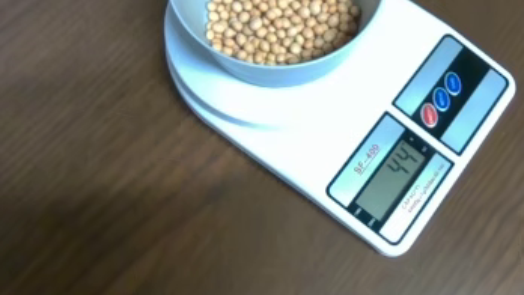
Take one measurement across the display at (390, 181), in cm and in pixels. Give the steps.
True size ≈ 5.1 cm
Opposite edges: (368, 211), (415, 148)
Apparent size = sqrt((415 - 368)^2 + (211 - 148)^2) = 79 px
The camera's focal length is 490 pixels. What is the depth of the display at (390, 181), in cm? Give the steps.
Depth = focal length * true size / apparent size = 490 * 5.1 / 79 = 31.6 cm
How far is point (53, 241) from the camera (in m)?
0.301
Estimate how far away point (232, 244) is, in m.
0.307
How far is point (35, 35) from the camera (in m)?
0.341
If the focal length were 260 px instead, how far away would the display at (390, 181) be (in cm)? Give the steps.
Depth = focal length * true size / apparent size = 260 * 5.1 / 79 = 16.8 cm
